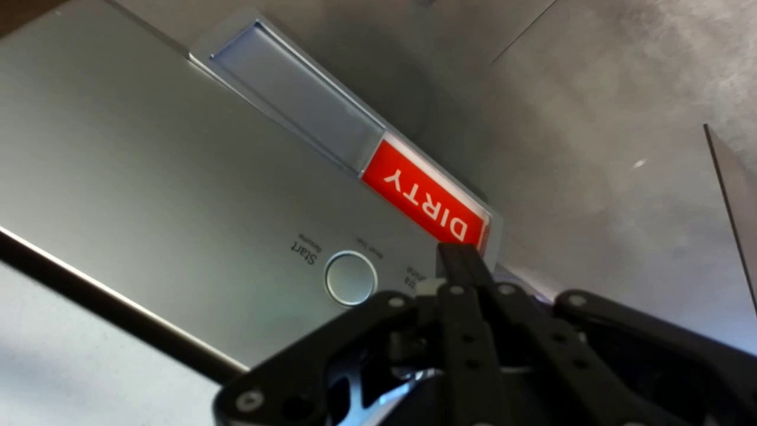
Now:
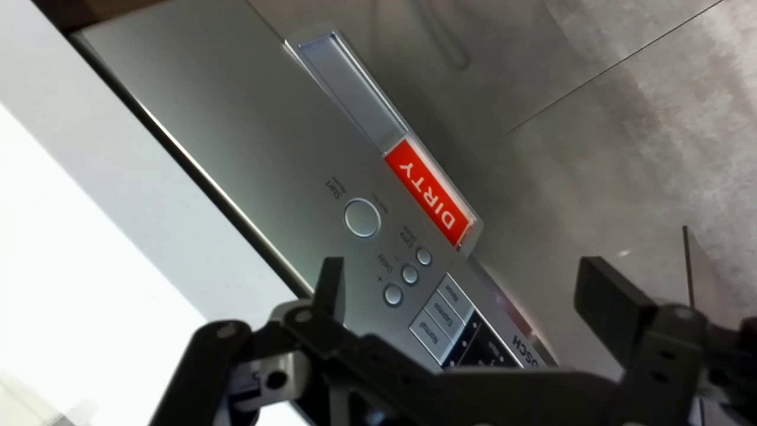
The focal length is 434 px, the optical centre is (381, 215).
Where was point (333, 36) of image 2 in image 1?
[259, 25]
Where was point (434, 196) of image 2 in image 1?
[435, 204]
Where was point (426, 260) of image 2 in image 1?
hidden
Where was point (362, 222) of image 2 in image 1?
[352, 283]
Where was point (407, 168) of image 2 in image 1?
[394, 178]
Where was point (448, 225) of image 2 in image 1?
[460, 235]
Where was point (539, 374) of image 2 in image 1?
on the gripper
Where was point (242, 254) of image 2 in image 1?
[194, 399]
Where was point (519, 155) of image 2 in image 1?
[510, 84]
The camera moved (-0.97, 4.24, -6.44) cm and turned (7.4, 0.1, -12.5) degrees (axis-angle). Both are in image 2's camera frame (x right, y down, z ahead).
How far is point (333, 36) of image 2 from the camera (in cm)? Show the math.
Match in image 1: (259, 25)
Lens distortion: small
With the camera's turn undone = (259, 25) rotated by (-7.4, -0.1, 12.5) degrees = (300, 68)
Shift in x = 300 - 333 = -33 px
Pixels from centre = 300 - 381 = -81 px
Depth = (focal length * move right - pixels from centre * move ahead) / shift = (434 * (-0.97) - (-81) * (-6.44)) / (-33) = (-420.98 - 521.64) / (-33) = -942.62 / (-33) = 28.6 cm
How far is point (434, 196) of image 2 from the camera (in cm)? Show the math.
Match in image 1: (435, 204)
Lens distortion: small
With the camera's turn undone = (435, 204) rotated by (-7.4, -0.1, 12.5) degrees = (430, 272)
Shift in y = 272 - 196 = 76 px
Pixels from centre = 272 - 215 = 57 px
Depth = (focal length * move down - pixels from centre * move ahead) / shift = (434 * 4.24 - 57 * (-6.44)) / 76 = (1840.16 - (-367.08)) / 76 = 2207.24 / 76 = 29.0 cm
